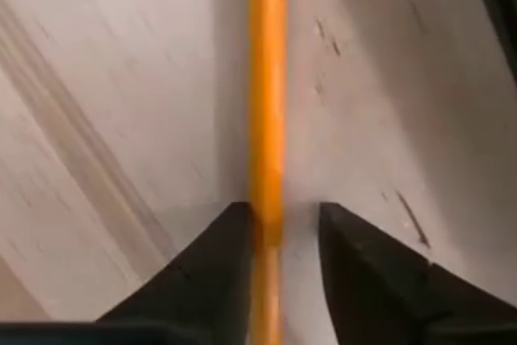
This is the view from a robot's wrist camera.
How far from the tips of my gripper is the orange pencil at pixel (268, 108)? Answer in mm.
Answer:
Looks like 28 millimetres.
